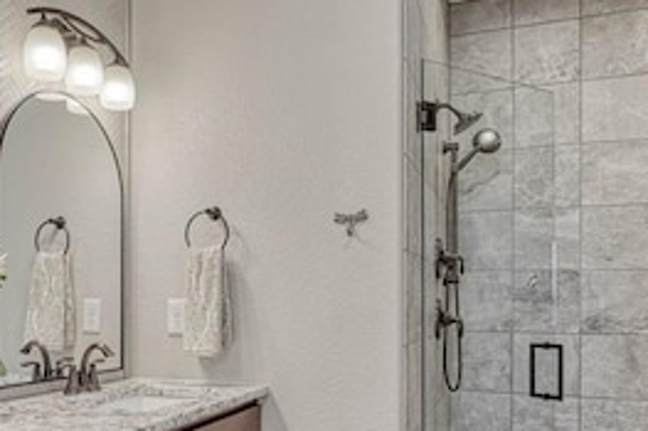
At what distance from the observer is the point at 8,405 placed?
186cm

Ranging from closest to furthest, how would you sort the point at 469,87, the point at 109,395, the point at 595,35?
the point at 109,395
the point at 469,87
the point at 595,35

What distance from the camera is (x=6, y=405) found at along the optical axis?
6.12 feet

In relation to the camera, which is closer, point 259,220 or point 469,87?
point 259,220

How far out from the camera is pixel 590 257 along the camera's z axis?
3484 millimetres

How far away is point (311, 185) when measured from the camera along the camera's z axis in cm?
238

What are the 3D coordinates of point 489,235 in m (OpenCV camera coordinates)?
(0.69, 0.10, 3.11)

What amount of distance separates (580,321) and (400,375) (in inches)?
62.2

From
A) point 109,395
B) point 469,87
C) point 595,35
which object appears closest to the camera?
point 109,395

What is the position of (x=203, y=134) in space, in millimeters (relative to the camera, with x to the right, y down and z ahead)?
(-449, -285, 2536)

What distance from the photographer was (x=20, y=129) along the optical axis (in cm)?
208

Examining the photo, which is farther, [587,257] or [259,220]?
[587,257]

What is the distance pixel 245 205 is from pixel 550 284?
60.2 inches

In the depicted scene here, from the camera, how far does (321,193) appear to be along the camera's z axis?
2.36m

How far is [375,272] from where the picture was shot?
7.43ft

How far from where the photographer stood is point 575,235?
348cm

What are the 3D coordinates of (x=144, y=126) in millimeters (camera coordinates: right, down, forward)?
(-693, -328, 2630)

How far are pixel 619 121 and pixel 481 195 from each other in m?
0.89

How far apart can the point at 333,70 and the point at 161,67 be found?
69 cm

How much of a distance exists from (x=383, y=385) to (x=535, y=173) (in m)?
1.40

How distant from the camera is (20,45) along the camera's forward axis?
6.99ft

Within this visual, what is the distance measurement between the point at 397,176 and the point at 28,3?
1282 millimetres
